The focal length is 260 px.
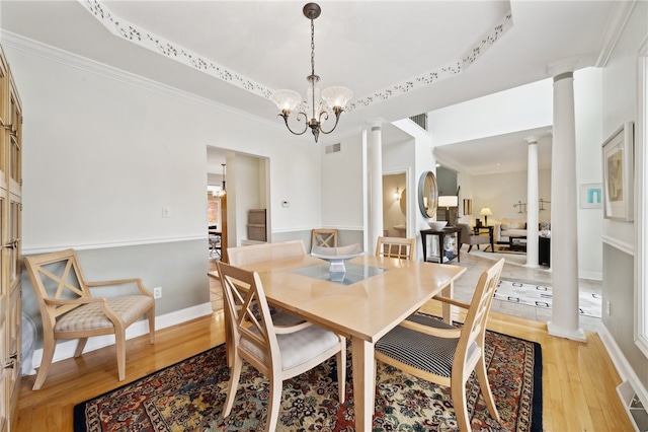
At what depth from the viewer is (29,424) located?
1.44m

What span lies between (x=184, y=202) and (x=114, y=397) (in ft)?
5.83

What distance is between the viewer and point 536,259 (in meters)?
5.16

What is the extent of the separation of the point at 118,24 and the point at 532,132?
607cm

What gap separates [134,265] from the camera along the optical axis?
2.49m

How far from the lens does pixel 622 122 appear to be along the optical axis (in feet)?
5.81

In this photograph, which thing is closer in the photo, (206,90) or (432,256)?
(206,90)

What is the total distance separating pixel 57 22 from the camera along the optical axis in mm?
1781

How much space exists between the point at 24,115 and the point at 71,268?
1.24m

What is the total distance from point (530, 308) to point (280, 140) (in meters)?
3.87

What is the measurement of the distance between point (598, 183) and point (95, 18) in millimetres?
6191

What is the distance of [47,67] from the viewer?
2076 millimetres

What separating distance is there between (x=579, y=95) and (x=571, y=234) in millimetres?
3590

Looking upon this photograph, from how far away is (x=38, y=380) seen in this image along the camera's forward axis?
173cm

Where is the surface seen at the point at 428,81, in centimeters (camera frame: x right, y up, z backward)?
(107, 136, -263)

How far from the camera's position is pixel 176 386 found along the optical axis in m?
1.73

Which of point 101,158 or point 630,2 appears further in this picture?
point 101,158

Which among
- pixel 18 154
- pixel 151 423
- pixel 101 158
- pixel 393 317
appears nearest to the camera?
pixel 393 317

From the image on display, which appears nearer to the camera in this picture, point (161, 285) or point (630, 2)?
point (630, 2)

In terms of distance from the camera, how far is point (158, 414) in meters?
1.50

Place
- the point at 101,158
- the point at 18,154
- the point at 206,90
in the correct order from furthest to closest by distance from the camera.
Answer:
the point at 206,90 > the point at 101,158 > the point at 18,154

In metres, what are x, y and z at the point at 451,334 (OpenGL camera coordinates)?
(0.60, -0.56, -1.23)

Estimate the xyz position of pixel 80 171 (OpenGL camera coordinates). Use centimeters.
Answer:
(-208, 38, -221)
